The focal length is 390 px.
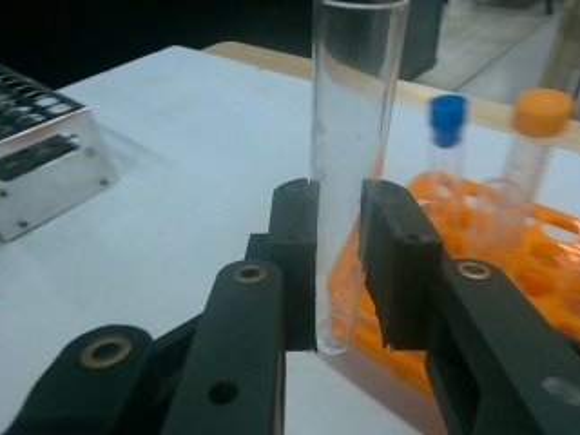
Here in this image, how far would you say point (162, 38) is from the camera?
0.839 m

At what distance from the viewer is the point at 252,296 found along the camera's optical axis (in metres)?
0.067

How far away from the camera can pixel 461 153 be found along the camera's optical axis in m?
0.176

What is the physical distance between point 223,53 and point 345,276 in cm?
65.0

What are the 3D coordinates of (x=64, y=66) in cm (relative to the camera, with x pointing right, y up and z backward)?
(-40.2, 27.0, -71.8)

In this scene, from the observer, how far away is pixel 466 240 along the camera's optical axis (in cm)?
20.7

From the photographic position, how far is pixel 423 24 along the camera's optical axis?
5.898 ft

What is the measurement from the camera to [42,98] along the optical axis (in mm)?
344

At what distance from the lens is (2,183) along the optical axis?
30.1 cm

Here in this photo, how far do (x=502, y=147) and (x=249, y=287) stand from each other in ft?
1.169

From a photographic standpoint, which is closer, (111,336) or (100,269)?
(111,336)

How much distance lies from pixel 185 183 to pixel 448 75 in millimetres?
2132

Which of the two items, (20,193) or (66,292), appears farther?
(20,193)

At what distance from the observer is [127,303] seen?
0.858 feet

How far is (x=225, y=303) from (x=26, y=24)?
805 mm

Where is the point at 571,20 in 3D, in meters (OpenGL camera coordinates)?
(0.888, 0.620, -1.189)

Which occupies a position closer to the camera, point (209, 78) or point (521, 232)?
point (521, 232)
